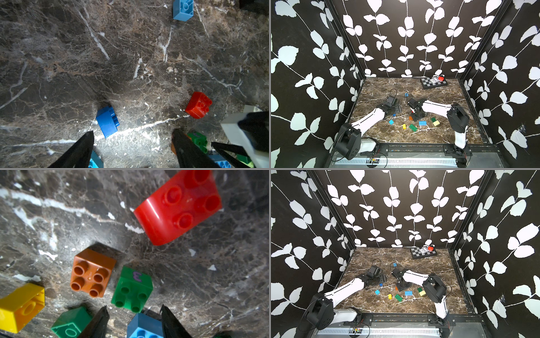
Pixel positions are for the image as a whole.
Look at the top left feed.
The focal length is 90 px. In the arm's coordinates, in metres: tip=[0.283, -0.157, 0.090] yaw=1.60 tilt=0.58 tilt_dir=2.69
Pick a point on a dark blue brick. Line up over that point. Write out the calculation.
Dark blue brick: at (107, 121)
Spot straight below the gripper: (119, 113)
Gap right in the image ≈ -0.022 m
Gap up in the image ≈ 0.000 m
Image right, in the arm's axes = (cos(yaw), sin(yaw)) = (cos(1.60), sin(1.60)) = (-0.029, 1.000)
Image up, in the arm's axes = (-sin(yaw), cos(yaw)) = (-1.000, -0.029)
Move = gap right × image right + gap up × image up = -0.022 × (-0.029, 1.000) + 0.000 × (-1.000, -0.029) = (0.001, -0.022) m
Goal = tip + move = (0.283, -0.157) + (0.001, -0.022) = (0.284, -0.179) m
Distance to move = √(0.001² + (-0.022)²) = 0.022 m
Lined up before the move (within 0.02 m)? 0.022 ≥ 0.02, so no
